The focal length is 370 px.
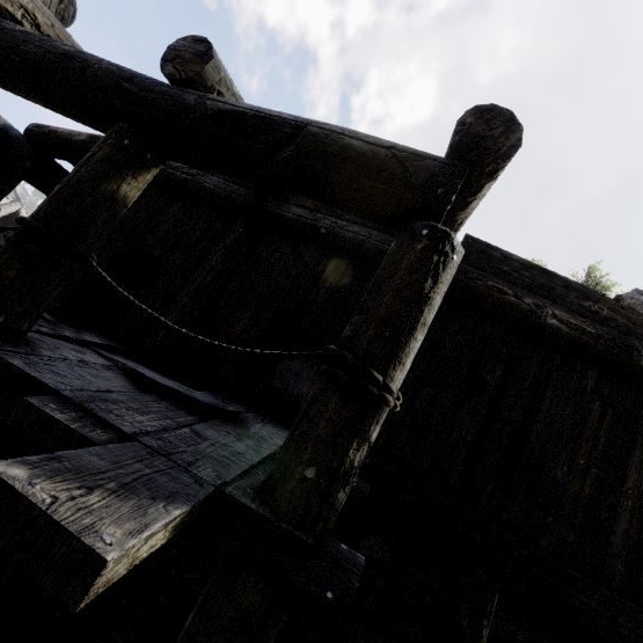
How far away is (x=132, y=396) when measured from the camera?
251 cm

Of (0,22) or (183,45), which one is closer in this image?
(183,45)

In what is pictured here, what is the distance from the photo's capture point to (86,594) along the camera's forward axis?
1018 mm

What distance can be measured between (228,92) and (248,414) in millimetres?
2889

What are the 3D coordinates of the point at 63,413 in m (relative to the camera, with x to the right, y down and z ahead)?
(-1.26, 0.45, 1.81)

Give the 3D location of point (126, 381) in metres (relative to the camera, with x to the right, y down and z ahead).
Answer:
(-1.51, 0.46, 2.87)

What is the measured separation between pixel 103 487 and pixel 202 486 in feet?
1.57

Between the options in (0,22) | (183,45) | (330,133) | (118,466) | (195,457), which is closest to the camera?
(118,466)

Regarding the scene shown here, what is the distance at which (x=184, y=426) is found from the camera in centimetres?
246

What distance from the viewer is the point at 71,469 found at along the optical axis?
1.32m

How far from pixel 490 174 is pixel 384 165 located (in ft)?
2.47

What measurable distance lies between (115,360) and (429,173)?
9.76ft

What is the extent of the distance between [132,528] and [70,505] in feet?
0.67

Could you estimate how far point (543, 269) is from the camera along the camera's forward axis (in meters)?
4.44

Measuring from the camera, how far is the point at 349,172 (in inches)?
89.3

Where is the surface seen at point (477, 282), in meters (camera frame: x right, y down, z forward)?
(1.80, -0.46, 4.27)

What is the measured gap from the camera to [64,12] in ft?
12.4

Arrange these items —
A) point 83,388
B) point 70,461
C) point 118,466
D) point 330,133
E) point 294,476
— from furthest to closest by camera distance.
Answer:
1. point 330,133
2. point 83,388
3. point 294,476
4. point 118,466
5. point 70,461

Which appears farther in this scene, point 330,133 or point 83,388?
point 330,133

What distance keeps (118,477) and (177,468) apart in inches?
14.4

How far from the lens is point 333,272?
179 inches

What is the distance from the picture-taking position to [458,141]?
226cm
